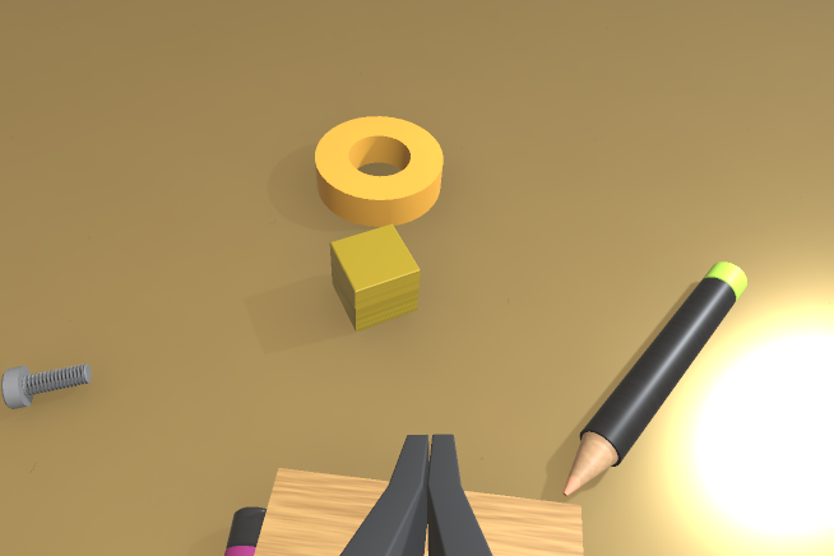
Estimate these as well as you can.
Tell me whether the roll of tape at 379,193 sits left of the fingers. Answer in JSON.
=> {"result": true}
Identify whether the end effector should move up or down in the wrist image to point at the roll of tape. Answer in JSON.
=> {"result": "up"}
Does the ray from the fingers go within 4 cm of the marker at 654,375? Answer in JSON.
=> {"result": false}
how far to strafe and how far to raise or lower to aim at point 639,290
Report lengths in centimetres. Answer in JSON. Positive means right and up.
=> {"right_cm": 9.2, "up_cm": 0.2}
